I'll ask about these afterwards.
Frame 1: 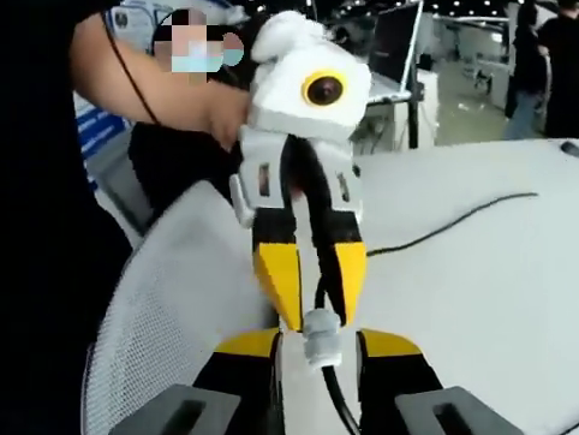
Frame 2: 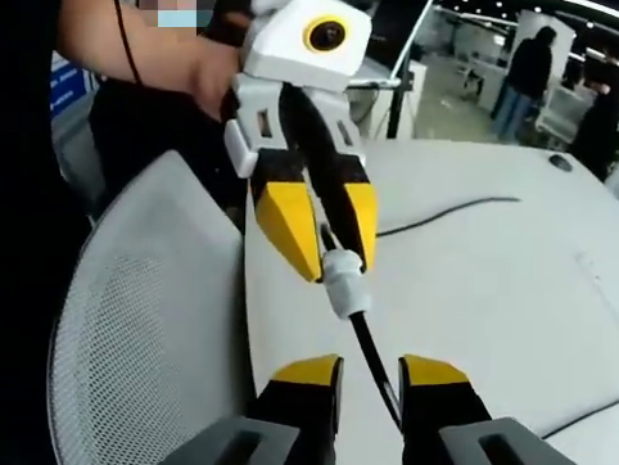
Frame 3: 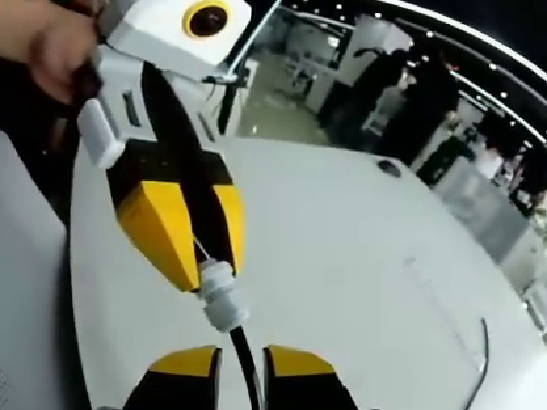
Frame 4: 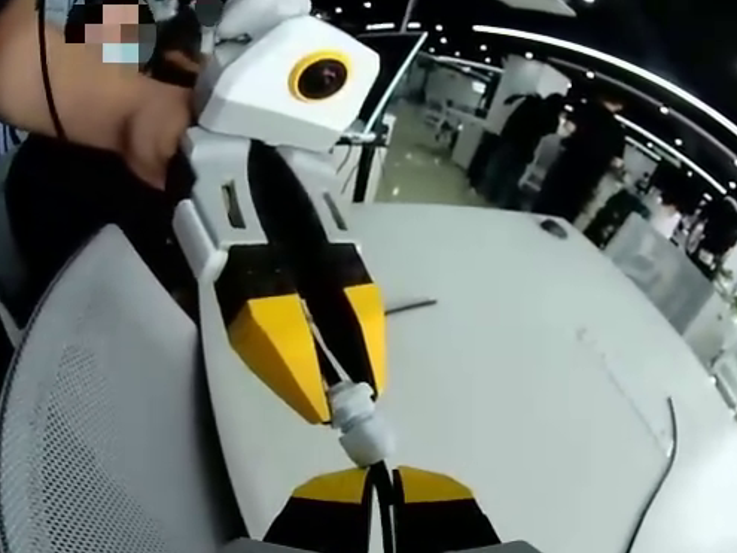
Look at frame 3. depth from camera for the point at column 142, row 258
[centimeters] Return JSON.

{"value_cm": 30.2}

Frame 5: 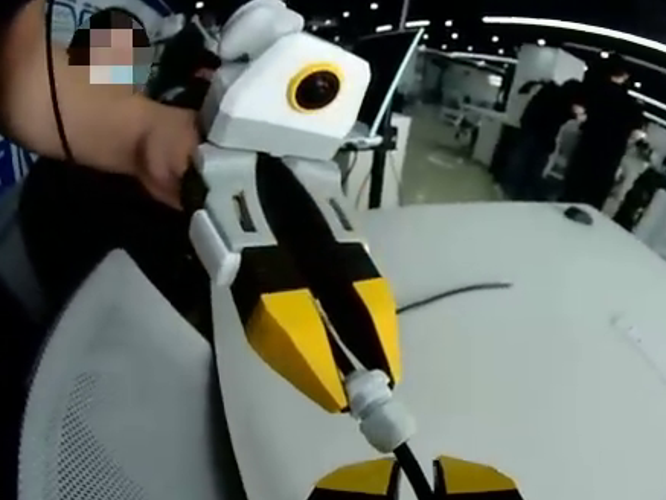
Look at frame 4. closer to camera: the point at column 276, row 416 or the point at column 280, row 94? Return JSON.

{"value": "point at column 280, row 94"}

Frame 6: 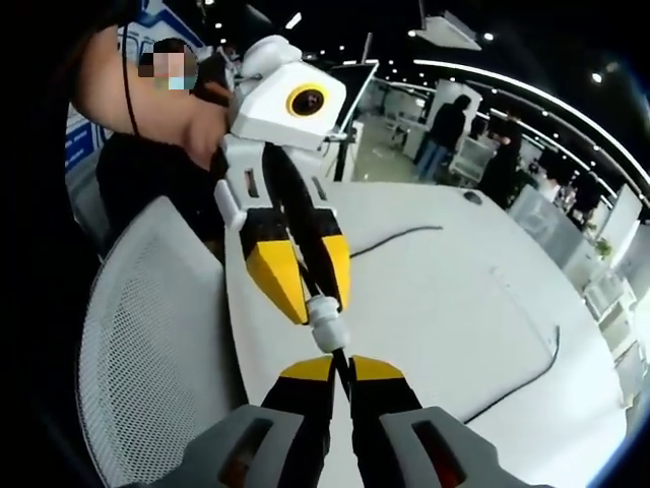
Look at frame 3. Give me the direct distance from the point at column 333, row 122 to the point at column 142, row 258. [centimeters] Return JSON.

{"value_cm": 328.6}

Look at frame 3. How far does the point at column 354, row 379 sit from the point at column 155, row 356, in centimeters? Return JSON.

{"value_cm": 23.4}

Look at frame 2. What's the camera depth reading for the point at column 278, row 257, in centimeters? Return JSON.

{"value_cm": 36.2}

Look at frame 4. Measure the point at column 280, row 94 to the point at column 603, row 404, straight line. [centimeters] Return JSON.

{"value_cm": 52.9}

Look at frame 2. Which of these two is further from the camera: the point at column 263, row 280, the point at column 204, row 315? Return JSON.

{"value": "point at column 263, row 280"}

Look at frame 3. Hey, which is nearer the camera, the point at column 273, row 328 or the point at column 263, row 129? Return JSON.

{"value": "point at column 273, row 328"}

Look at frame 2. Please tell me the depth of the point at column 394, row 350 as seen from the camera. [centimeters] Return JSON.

{"value_cm": 26.4}

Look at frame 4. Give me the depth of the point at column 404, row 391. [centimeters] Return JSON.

{"value_cm": 31.9}

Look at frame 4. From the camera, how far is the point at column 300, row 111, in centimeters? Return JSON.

{"value_cm": 12.2}

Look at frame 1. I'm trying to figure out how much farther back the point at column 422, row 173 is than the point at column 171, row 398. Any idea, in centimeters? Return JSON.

{"value_cm": 43.7}

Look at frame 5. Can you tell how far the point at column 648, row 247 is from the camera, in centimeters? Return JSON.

{"value_cm": 67.9}

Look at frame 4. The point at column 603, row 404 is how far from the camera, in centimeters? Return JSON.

{"value_cm": 35.1}

